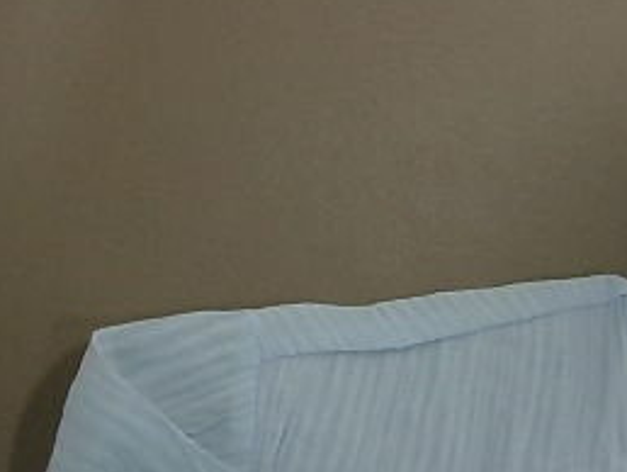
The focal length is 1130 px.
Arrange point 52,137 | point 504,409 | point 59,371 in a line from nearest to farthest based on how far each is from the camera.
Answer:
point 59,371, point 52,137, point 504,409

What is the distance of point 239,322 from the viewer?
330 mm

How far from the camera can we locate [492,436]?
1.158 feet

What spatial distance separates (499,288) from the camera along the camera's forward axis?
376mm

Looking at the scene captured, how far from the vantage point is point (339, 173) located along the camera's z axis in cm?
36.6

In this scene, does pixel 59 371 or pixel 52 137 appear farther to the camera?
pixel 52 137

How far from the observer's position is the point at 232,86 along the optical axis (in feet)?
1.184

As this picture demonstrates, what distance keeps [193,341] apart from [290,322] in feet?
0.105

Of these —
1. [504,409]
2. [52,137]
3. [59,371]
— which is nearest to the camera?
[59,371]

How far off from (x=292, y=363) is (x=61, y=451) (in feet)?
0.241

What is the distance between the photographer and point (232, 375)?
32.4 cm

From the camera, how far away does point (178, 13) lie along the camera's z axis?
362 mm

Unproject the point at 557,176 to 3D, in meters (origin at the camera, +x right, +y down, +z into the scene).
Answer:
(0.086, -0.021, 0.405)

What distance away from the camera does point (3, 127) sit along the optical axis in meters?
0.323

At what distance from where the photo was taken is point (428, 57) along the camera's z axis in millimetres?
400

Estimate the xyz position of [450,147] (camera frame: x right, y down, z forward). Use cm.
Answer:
(4.7, -3.0, 38.9)

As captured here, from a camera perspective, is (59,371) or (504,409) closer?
(59,371)

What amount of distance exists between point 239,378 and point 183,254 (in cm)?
4.0

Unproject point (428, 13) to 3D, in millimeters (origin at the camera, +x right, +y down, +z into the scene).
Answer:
(41, -80, 408)

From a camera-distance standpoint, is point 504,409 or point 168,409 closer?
point 168,409

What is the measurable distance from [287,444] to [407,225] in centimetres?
8.7

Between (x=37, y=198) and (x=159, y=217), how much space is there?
1.43 inches

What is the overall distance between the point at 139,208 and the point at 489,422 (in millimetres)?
127
